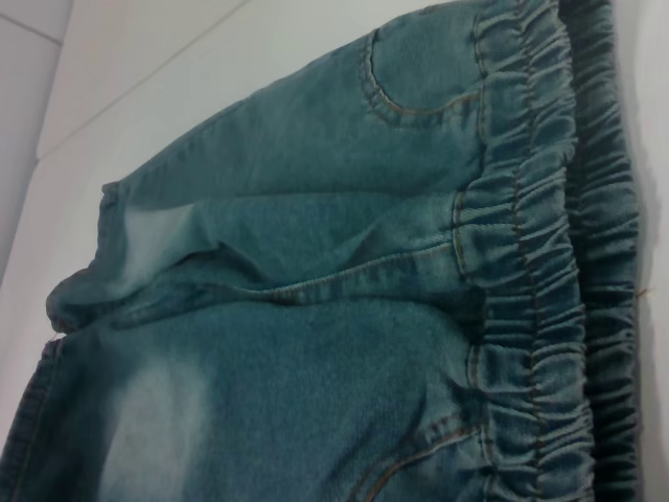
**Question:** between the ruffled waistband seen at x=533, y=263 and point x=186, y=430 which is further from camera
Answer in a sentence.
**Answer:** The more distant is point x=186, y=430.

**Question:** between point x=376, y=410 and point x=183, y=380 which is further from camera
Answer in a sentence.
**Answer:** The more distant is point x=183, y=380.

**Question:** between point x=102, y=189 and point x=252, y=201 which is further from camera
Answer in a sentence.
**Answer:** The more distant is point x=102, y=189.

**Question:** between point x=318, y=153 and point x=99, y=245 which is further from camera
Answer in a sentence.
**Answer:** The more distant is point x=99, y=245.

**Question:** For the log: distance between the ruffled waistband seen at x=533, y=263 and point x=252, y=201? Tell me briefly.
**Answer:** roughly 181 mm

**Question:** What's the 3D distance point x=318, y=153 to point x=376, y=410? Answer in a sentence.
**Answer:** That's roughly 154 mm.

